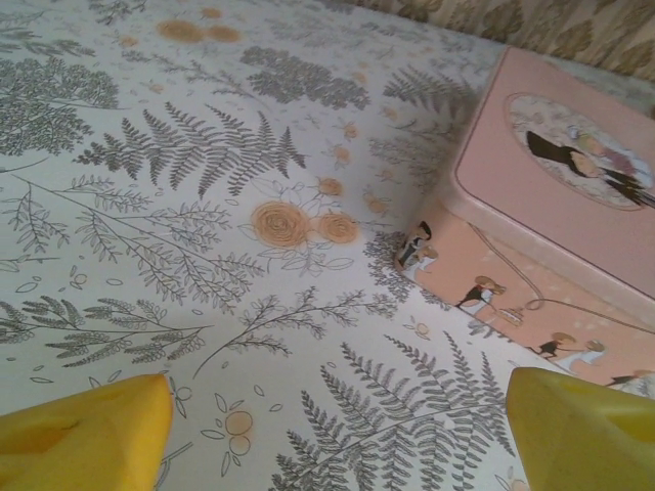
[request] If the gripper moves 290 mm in the direction it points, is it still short of the pink square box located at (552, 194), or not? Answer yes or no.
[reply] No.
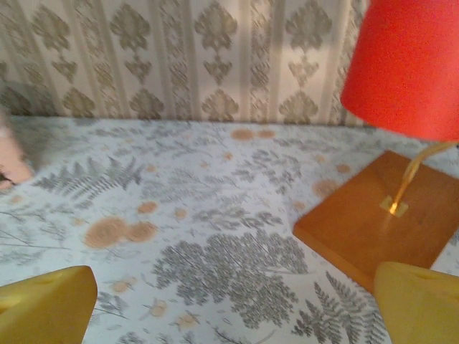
[request] If the gripper moves 40 mm in the direction it points, is it still short of the red lampshade located at (409, 64), or not? Answer yes or no.
[reply] Yes.
